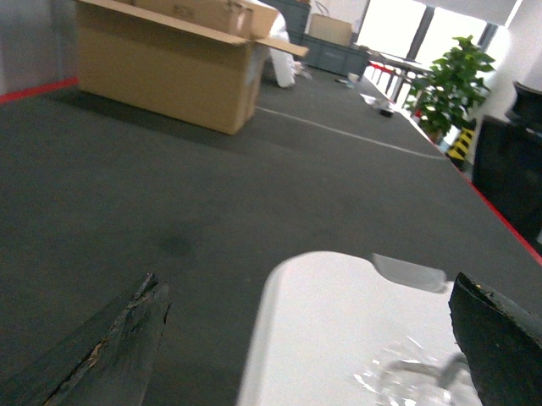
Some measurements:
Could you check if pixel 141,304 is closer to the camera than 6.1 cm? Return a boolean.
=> False
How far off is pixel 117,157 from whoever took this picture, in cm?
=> 69.0 cm.
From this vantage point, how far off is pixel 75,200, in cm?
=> 54.5 cm.
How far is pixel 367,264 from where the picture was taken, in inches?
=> 11.6 in.
